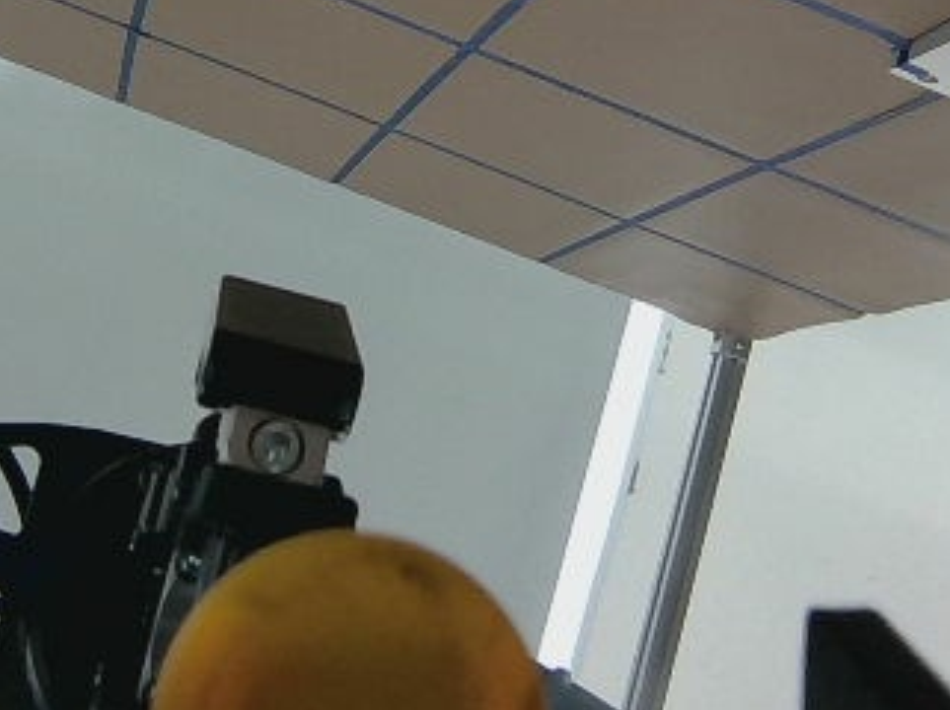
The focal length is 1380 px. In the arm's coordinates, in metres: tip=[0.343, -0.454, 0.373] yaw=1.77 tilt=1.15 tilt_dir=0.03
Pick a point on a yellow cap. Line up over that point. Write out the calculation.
Yellow cap: pixel (350, 702)
Where the gripper would land: above the picture
Offset right in the picture: about -0.003 m
Offset up in the picture: about 0.029 m (measured parallel to the ground, though from here the point appears below the landing spot)
Picture right, in the arm's axes = (cos(yaw), sin(yaw)) = (cos(1.77), sin(1.77)) = (-0.198, 0.980)
Picture up, in the arm's axes = (-sin(yaw), cos(yaw)) = (-0.980, -0.198)
Move = offset right * picture right + offset up * picture up = -0.003 * (-0.198, 0.980) + 0.029 * (-0.980, -0.198) = (-0.028, -0.009) m
New position = tip + move = (0.343, -0.454) + (-0.028, -0.009) = (0.315, -0.463) m
Length of the move = sqrt((-0.028)^2 + (-0.009)^2) = 0.029 m
Already lined up (within 0.02 m)? 0.029 >= 0.02, so no
